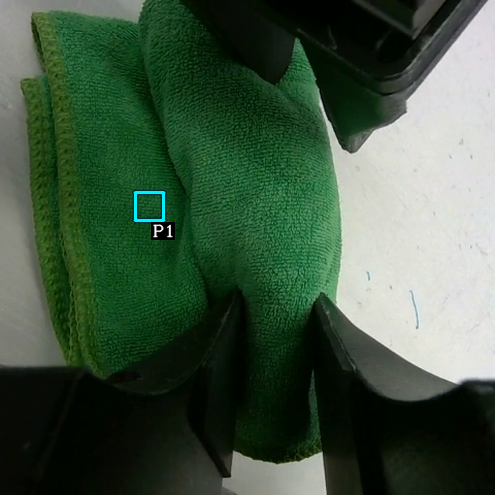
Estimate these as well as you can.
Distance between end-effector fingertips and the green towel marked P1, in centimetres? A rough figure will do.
Close to 6cm.

